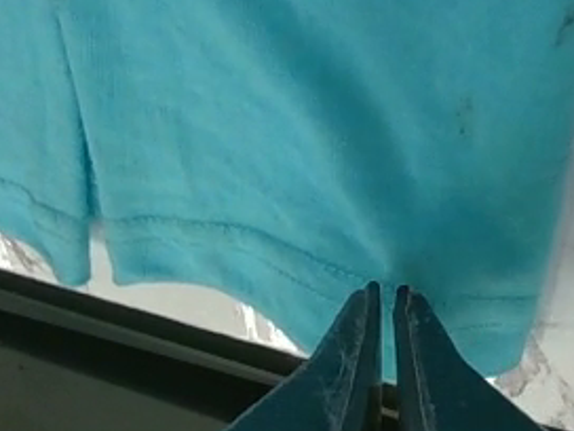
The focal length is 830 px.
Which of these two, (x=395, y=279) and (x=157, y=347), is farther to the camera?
(x=157, y=347)

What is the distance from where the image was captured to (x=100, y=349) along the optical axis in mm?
262

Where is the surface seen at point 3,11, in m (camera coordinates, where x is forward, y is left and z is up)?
(0.182, 0.059, 0.043)

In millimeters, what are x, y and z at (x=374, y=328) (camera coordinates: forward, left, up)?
(126, -13, -17)

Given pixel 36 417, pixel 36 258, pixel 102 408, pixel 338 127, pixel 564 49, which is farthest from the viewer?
pixel 36 417

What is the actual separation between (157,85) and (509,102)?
0.072m

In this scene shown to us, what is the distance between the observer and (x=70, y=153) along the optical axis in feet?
0.637

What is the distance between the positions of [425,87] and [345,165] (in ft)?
0.072

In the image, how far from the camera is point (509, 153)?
140 mm

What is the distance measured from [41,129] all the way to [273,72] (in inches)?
2.79

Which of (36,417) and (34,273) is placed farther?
(36,417)

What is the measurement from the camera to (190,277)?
0.646ft

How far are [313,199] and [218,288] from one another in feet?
0.137

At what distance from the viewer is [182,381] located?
0.248 metres

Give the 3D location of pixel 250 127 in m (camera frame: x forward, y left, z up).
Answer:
(0.162, 0.007, 0.017)

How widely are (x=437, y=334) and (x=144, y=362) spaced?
153 millimetres

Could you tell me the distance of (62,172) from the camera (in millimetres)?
199

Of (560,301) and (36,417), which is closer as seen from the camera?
(560,301)

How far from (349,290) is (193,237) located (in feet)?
0.125

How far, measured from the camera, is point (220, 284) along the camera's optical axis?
0.192 metres

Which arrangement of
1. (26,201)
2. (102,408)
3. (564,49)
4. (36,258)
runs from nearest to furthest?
(564,49)
(26,201)
(36,258)
(102,408)

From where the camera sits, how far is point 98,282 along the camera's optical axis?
233 mm

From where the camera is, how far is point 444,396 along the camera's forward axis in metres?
0.094
